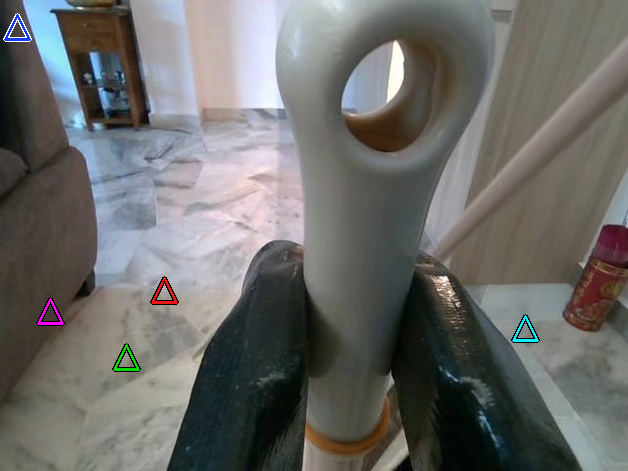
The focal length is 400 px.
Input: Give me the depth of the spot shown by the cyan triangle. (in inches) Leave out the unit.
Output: 43.7
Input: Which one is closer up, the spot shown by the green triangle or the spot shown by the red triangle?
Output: spot shown by the green triangle
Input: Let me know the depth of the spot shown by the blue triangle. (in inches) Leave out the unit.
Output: 32.1
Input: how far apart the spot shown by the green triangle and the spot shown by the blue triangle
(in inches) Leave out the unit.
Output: 29.8
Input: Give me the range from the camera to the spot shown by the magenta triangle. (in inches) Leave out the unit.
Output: 35.4
